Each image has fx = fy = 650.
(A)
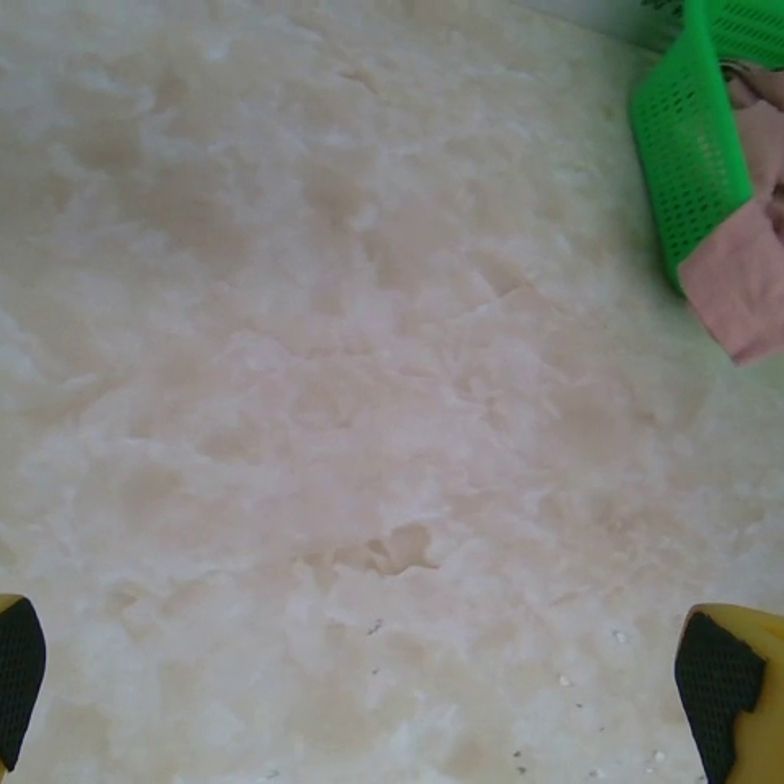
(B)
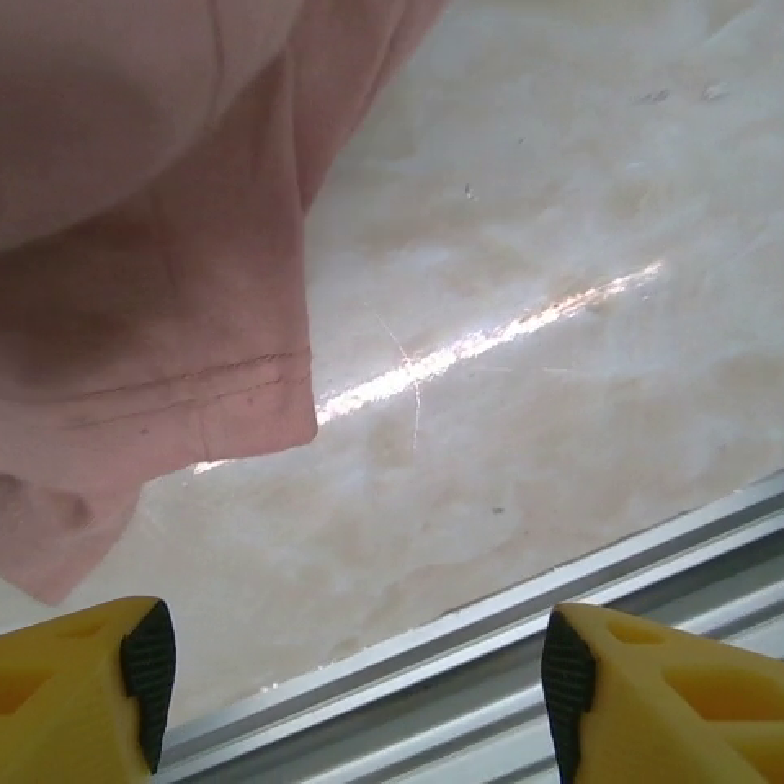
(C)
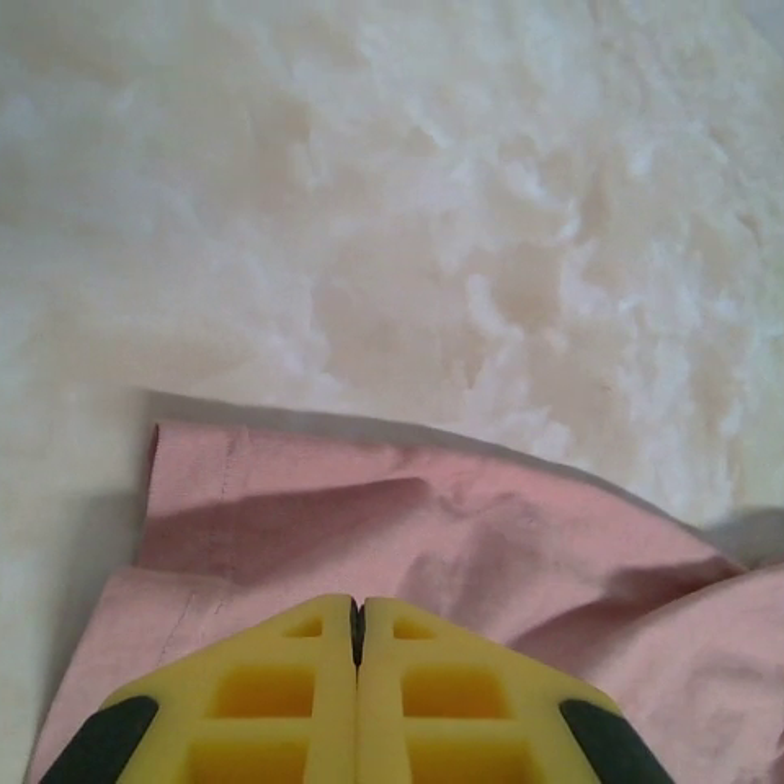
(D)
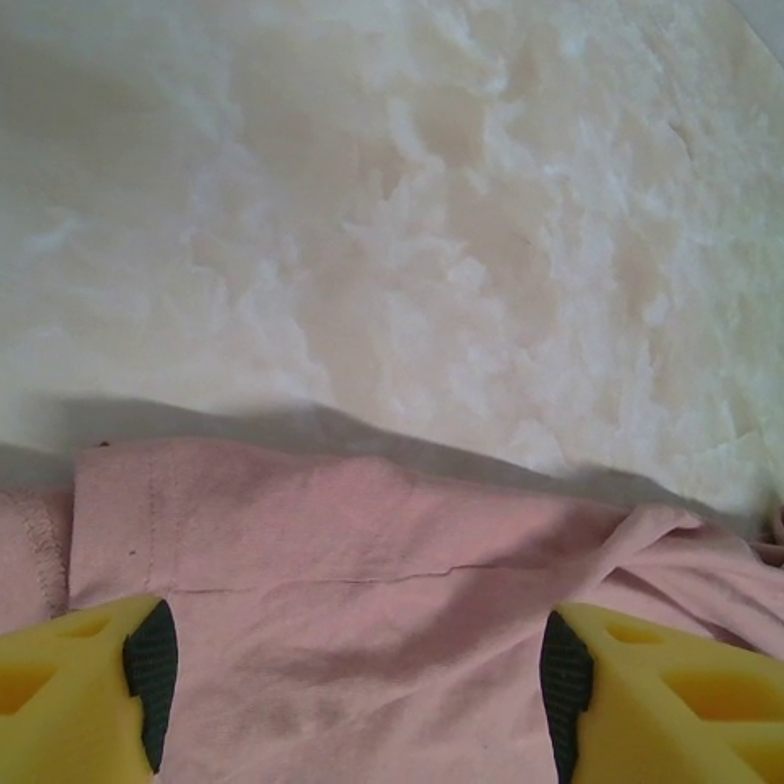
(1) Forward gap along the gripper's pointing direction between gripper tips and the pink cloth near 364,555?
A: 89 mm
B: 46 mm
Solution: A
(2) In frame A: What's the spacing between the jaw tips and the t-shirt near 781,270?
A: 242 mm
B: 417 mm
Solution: B
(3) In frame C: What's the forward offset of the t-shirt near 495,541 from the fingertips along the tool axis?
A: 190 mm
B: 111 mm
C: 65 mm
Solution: B
